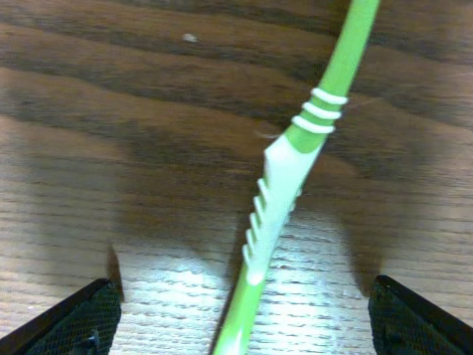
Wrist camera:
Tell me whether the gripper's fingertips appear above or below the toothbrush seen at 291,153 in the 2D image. below
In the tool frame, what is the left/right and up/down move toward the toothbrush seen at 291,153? right: 1.3 centimetres, then up: 4.5 centimetres
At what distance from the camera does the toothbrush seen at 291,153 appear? 7.3 centimetres
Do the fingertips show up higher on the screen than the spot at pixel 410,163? no
